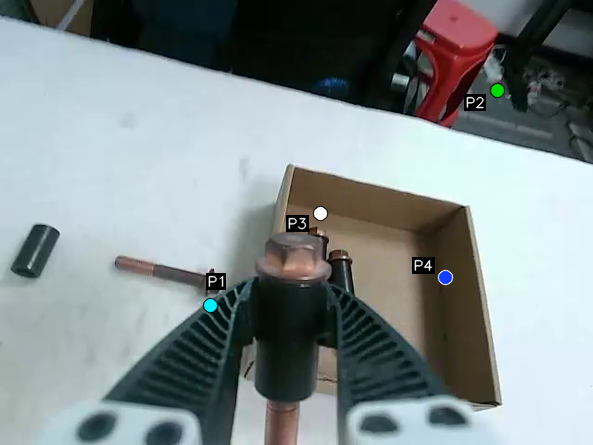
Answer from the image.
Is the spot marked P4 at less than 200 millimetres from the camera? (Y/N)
N
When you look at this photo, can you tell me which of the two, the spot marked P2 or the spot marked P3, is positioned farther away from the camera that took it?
the spot marked P2
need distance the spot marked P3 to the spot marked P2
1961 millimetres
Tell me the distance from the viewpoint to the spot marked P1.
116 millimetres
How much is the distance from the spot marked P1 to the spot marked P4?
260 millimetres
